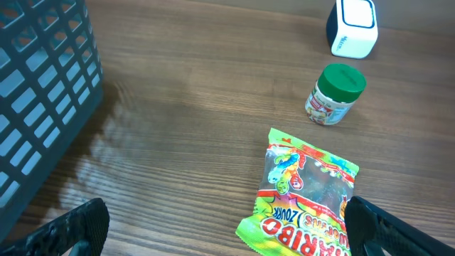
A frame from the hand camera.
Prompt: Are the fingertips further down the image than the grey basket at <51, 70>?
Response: Yes.

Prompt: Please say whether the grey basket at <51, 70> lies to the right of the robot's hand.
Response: No.

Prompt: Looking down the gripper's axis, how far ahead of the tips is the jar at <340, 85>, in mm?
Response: Approximately 260 mm.

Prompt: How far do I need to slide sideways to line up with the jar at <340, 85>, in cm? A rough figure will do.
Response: Right 16 cm.

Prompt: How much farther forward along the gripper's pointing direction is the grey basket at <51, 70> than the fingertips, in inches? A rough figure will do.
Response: Approximately 7 in.

